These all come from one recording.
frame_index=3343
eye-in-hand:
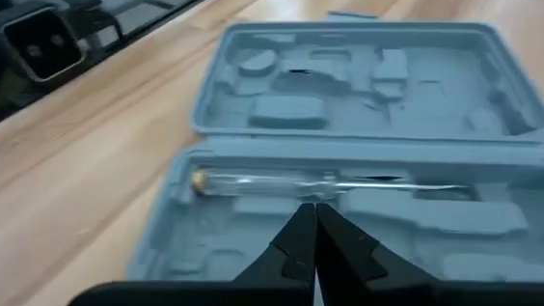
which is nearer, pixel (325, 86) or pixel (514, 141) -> Pixel (514, 141).
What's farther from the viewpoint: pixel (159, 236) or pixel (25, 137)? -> Pixel (25, 137).
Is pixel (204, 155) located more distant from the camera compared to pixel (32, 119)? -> No.
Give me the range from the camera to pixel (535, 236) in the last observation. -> Approx. 137 mm.
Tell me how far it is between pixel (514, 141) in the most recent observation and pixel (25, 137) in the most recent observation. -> Approx. 302 mm.
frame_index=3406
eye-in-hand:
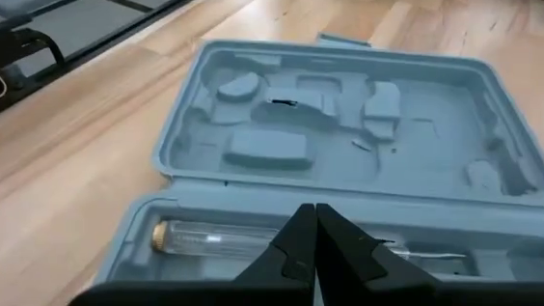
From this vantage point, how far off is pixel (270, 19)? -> Approx. 305 mm.
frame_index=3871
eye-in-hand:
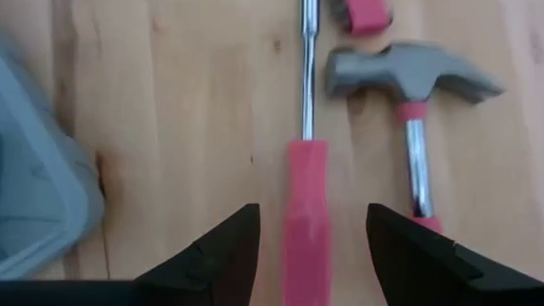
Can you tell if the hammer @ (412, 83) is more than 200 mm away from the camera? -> No.
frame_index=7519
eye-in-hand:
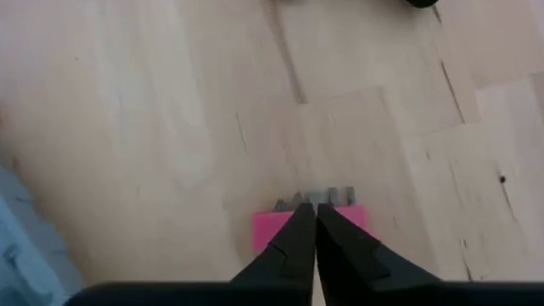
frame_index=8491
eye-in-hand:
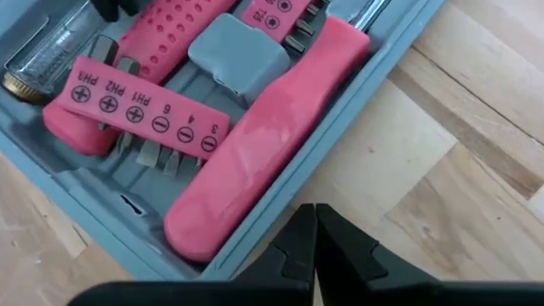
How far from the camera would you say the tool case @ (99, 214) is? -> Approx. 90 mm.
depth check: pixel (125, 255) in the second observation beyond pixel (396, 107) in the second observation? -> No.
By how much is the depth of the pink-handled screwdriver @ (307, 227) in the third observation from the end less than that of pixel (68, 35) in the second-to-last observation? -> 30 mm.
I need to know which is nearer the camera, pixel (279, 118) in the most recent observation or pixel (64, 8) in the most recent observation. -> Pixel (279, 118) in the most recent observation.
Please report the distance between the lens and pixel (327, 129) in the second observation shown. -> Approx. 195 mm.
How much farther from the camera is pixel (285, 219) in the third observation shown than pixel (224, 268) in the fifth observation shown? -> 49 mm.
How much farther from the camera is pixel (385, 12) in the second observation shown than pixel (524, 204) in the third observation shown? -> 175 mm.
